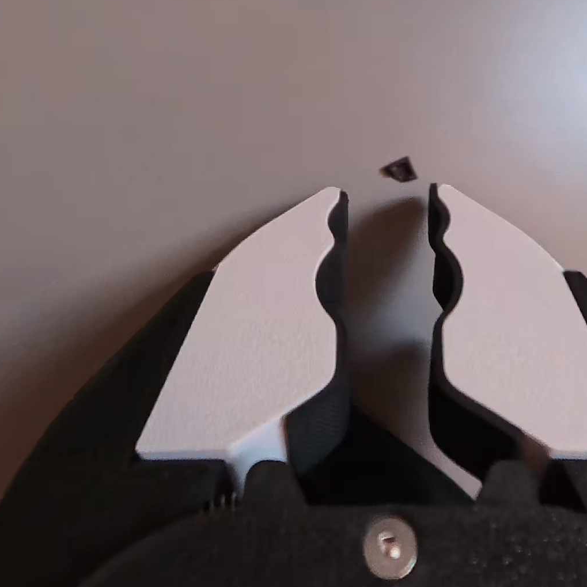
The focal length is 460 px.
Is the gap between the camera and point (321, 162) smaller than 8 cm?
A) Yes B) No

B)

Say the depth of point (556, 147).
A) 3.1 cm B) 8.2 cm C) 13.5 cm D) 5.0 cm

C)

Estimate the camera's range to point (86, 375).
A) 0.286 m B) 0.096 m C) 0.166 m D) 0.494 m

C)

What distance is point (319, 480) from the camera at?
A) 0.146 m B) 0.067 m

A)

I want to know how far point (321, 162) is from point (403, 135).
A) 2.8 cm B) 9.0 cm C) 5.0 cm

A)

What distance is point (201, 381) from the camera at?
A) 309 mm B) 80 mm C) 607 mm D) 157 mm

B)

